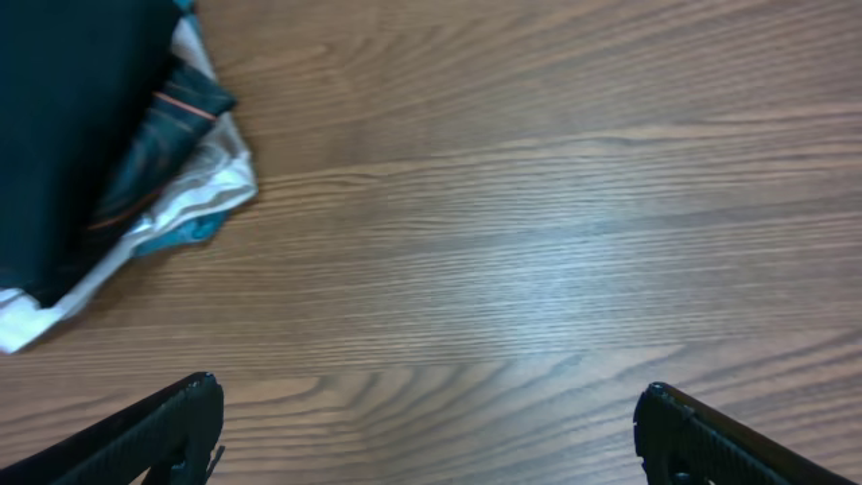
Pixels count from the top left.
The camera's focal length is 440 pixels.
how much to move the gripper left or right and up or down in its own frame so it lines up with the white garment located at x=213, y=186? You'd move 0.162 m left and 0.032 m down.
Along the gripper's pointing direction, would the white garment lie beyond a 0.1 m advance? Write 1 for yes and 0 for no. 1
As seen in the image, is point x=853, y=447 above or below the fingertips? In the image, point x=853, y=447 is below the fingertips.
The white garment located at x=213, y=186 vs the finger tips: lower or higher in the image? In the image, the white garment located at x=213, y=186 appears higher than the finger tips.
